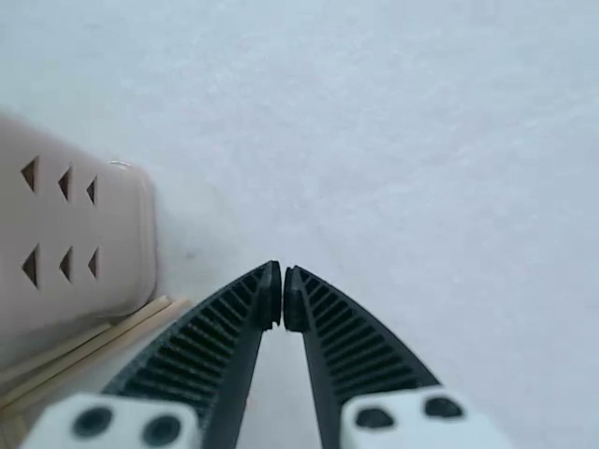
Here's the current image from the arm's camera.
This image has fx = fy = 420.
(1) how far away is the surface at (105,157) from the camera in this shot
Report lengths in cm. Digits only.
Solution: 21
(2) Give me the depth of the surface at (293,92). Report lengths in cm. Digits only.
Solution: 20
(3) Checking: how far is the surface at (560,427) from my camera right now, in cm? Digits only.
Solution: 19
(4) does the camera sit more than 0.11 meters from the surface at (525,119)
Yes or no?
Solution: Yes
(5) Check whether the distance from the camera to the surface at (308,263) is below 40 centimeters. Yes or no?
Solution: Yes
